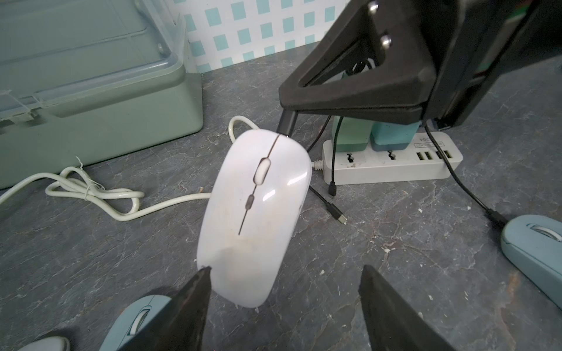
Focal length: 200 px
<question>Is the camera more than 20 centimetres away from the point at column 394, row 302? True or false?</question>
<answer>False</answer>
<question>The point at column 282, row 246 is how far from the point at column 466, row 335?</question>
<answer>18.3 centimetres</answer>
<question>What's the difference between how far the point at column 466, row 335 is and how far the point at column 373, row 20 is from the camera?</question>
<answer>5.9 centimetres</answer>
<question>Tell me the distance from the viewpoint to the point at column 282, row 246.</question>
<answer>10.3 centimetres</answer>
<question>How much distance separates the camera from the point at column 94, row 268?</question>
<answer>22.2 centimetres</answer>
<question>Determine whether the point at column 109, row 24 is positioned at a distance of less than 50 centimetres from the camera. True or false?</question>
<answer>True</answer>
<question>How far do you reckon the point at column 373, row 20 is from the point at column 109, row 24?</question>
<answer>26.0 centimetres</answer>
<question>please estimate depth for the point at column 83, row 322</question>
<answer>19.3 centimetres</answer>
